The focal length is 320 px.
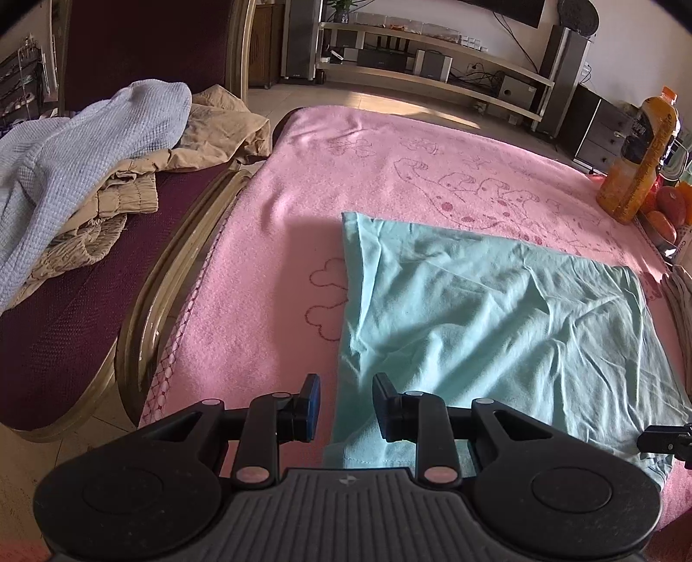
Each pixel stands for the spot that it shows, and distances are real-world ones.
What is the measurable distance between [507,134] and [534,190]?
1864 millimetres

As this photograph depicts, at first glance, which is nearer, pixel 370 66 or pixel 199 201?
pixel 199 201

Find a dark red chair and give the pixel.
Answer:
[65,324]

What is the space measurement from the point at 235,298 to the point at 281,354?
0.192ft

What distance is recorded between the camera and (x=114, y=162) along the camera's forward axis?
149 mm

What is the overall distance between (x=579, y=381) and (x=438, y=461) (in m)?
0.228

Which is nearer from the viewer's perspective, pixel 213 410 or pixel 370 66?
pixel 213 410

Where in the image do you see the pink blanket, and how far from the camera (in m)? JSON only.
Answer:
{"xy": [389, 173], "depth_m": 0.372}

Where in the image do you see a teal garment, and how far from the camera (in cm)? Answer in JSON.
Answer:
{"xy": [498, 324], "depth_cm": 23.7}

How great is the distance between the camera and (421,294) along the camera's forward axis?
237mm

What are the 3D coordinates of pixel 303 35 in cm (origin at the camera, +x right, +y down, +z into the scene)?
(-31.3, -182.1, 159.9)

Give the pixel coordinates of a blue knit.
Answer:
(87, 143)

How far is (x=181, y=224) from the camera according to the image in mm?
242

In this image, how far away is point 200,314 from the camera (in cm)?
21.5

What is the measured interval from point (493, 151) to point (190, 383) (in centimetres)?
57.6

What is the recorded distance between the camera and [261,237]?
27.2 cm

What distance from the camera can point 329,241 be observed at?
0.278 metres

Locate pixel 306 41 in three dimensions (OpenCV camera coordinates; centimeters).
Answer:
(-29.1, -178.7, 163.6)

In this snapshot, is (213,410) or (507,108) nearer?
(213,410)

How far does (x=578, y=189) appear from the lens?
481 mm

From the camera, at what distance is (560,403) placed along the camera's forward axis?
196 millimetres

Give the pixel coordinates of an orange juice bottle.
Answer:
[640,160]
